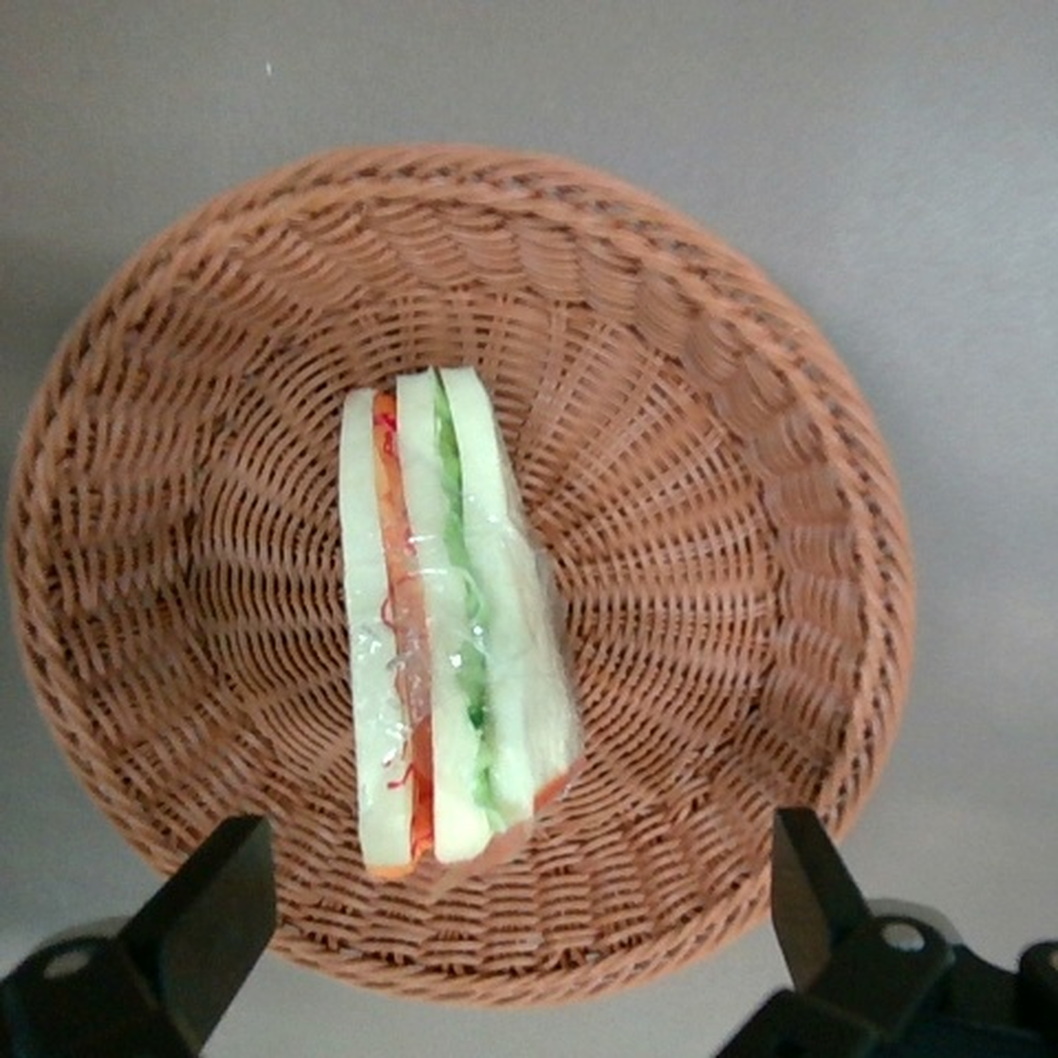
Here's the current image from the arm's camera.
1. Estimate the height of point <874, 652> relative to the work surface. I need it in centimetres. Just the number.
5.9
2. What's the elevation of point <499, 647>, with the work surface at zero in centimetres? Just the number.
9.1
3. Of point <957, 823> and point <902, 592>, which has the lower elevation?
point <957, 823>
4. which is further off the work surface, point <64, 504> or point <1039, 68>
point <64, 504>
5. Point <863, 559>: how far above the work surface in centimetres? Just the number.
5.8
